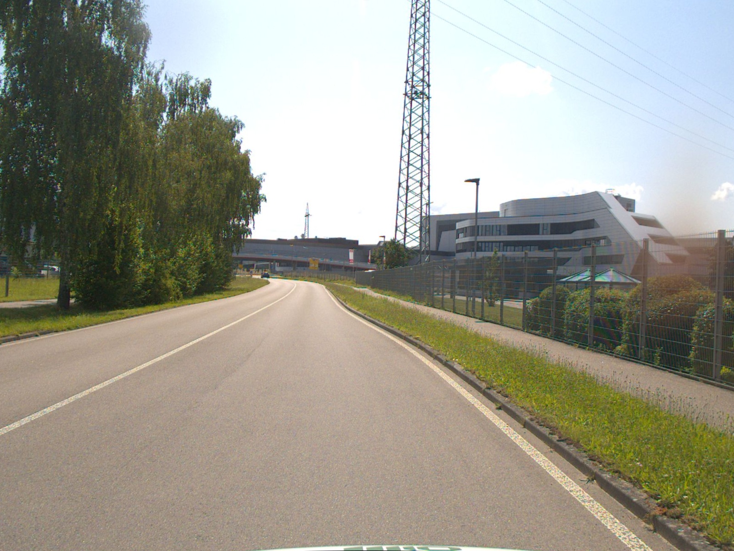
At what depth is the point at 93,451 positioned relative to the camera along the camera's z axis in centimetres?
647

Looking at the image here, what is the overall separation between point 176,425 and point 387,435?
2.16 metres

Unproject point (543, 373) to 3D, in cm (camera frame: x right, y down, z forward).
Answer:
(238, 126, 1000)

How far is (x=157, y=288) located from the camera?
1357 inches

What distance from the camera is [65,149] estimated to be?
2508cm

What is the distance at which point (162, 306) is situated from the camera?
3177cm

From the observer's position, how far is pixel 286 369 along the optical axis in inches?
481

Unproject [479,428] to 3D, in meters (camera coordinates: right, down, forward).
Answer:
(1.14, 1.47, 7.48)

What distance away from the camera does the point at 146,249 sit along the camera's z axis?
35.3 meters

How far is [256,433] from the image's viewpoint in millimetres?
7150

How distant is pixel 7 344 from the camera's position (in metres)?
15.6

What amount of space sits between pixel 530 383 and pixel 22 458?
19.0 ft

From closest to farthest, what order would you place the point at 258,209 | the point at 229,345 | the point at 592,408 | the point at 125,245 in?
the point at 592,408 → the point at 229,345 → the point at 125,245 → the point at 258,209

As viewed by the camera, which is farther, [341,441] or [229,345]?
[229,345]

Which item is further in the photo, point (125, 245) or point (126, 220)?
point (125, 245)

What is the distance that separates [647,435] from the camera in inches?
247

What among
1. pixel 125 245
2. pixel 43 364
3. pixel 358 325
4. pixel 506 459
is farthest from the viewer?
pixel 125 245

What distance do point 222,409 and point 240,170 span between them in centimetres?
5009

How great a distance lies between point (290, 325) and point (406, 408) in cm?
1401

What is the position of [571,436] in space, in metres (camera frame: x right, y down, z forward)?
(1.81, 1.36, 6.57)

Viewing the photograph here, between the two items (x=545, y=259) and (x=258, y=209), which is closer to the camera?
(x=545, y=259)

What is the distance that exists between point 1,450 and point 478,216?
22910 millimetres

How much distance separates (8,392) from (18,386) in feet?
1.44
